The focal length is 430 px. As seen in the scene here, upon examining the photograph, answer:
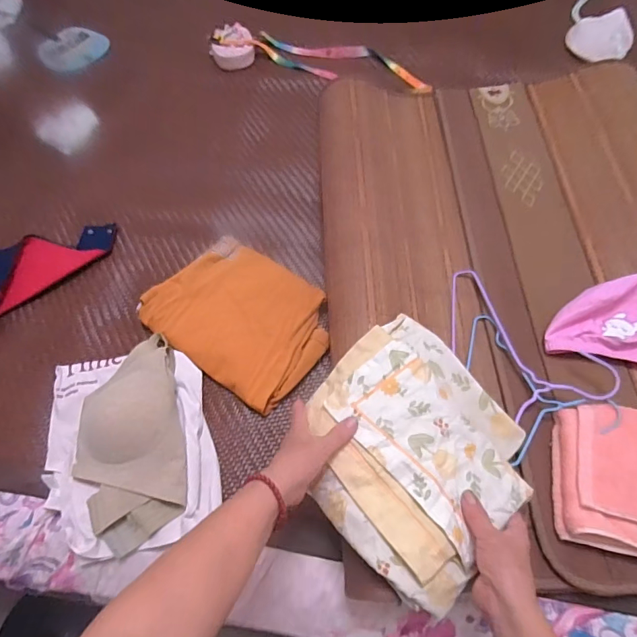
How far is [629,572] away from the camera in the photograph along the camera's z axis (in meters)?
0.498

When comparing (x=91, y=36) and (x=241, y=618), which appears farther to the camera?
(x=91, y=36)

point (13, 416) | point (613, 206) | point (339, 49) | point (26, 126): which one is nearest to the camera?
point (13, 416)

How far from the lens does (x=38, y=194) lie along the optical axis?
0.838 m

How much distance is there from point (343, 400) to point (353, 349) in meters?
0.070

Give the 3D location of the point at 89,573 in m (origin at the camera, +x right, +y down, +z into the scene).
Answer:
(-0.312, 0.347, 0.579)

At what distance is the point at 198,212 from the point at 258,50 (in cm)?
46.9

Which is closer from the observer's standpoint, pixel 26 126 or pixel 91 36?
pixel 26 126

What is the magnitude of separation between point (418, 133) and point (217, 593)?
0.833m

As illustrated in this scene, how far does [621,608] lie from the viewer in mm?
506

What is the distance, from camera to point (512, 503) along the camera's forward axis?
0.505 metres

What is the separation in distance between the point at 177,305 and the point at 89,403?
0.195 m

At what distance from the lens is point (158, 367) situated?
62.5cm

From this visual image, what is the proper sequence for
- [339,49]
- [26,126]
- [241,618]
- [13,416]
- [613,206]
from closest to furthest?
[241,618] → [13,416] → [613,206] → [26,126] → [339,49]

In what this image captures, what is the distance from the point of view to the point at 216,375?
0.658m

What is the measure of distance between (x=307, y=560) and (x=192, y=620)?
281 millimetres

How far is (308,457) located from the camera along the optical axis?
459 mm

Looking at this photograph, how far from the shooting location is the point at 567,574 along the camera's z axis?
51.0 cm

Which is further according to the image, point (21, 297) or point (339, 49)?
point (339, 49)

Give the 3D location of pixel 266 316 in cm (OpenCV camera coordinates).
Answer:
(-8.3, -0.3, 68.8)

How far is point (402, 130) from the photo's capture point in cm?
85.4

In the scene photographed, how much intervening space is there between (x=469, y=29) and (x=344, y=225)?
69.6 centimetres

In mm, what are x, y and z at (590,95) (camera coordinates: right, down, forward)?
(533, -436, 833)
